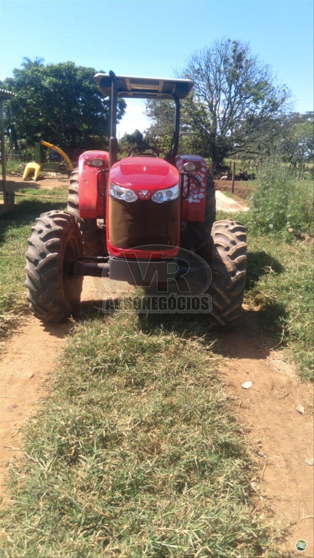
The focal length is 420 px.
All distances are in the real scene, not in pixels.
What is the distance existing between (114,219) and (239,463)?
2.14 meters

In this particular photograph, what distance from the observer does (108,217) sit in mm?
3705

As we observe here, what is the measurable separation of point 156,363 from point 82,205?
6.45 feet

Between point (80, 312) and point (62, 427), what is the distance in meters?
1.98

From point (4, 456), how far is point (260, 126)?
22129mm

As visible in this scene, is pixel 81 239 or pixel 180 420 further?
pixel 81 239

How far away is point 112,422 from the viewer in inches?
101

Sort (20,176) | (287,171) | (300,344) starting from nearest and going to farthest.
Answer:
(300,344) → (287,171) → (20,176)

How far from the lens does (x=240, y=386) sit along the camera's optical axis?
131 inches

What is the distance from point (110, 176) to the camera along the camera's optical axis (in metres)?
3.65

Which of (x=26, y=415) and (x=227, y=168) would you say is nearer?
(x=26, y=415)

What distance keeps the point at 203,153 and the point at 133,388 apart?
70.4ft

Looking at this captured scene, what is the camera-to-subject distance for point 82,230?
4844 millimetres

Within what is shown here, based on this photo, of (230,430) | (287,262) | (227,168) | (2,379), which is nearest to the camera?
(230,430)

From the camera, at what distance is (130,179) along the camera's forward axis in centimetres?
352

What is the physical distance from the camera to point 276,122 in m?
21.8

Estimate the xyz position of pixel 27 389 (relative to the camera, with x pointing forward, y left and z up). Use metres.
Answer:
(3.15, 0.97, -0.83)

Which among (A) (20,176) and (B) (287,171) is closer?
(B) (287,171)

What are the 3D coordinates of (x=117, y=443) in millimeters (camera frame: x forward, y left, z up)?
(2459, 231, -968)

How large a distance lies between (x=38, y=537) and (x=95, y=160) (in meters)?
3.42

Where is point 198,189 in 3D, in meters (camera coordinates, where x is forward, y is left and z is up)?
(4.45, -0.44, 0.96)

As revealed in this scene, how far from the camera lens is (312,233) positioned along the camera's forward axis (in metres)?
7.78

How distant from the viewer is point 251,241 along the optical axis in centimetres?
691
